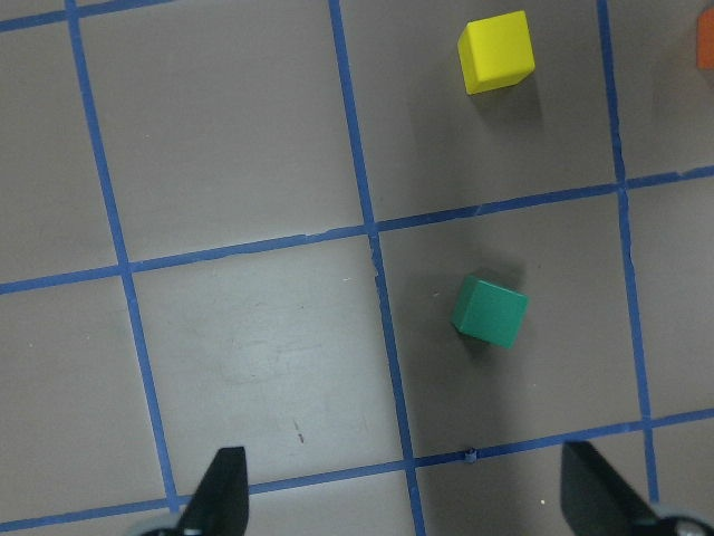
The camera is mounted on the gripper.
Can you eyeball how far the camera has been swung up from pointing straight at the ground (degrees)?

5 deg

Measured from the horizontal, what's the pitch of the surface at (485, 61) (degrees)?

2 deg

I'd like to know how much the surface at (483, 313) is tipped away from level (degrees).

1 deg

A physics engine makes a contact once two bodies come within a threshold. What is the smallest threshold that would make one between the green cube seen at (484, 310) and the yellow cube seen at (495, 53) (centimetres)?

16.1 cm

